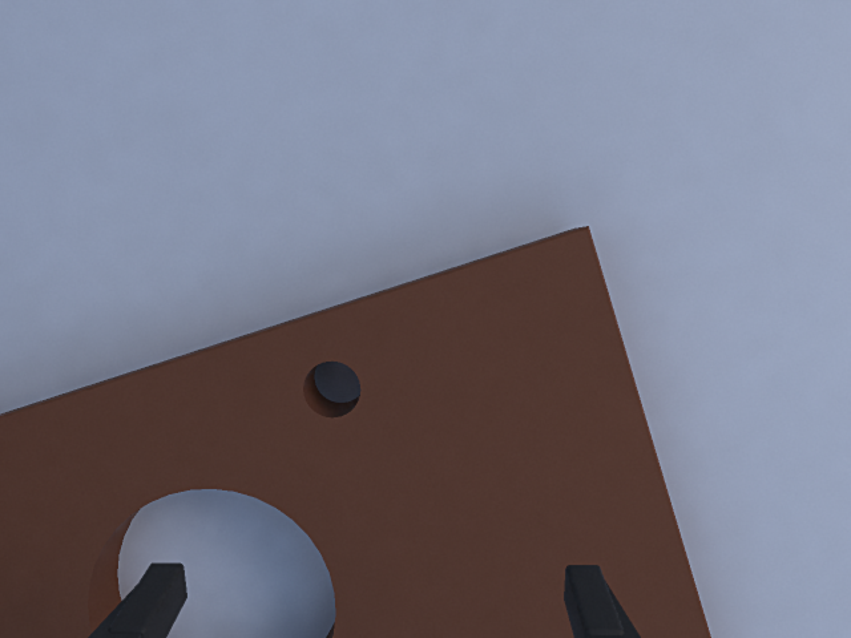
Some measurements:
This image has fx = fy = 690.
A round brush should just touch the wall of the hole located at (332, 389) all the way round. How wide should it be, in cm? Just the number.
1.2
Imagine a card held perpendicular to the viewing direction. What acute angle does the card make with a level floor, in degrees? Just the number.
6
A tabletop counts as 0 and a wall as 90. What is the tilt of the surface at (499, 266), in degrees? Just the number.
1
